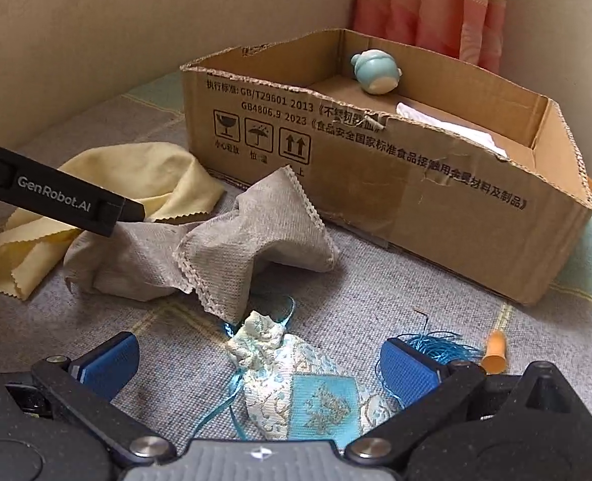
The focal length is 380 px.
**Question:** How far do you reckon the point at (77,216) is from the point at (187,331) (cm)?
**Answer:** 7.4

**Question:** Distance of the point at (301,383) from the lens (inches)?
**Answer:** 5.2

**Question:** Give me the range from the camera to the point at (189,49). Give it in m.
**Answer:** 0.442

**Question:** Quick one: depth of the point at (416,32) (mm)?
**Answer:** 700

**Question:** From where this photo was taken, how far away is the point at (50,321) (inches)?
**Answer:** 6.3

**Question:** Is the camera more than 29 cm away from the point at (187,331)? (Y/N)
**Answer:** N

